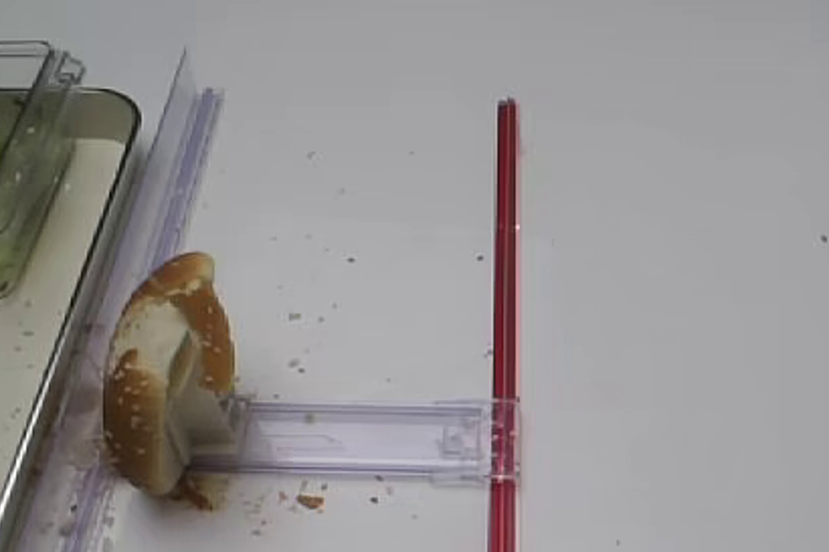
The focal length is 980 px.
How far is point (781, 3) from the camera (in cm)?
60.4
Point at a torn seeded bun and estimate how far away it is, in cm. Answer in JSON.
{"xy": [168, 373], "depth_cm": 33.6}
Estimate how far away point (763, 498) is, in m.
0.396
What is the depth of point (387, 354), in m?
0.441
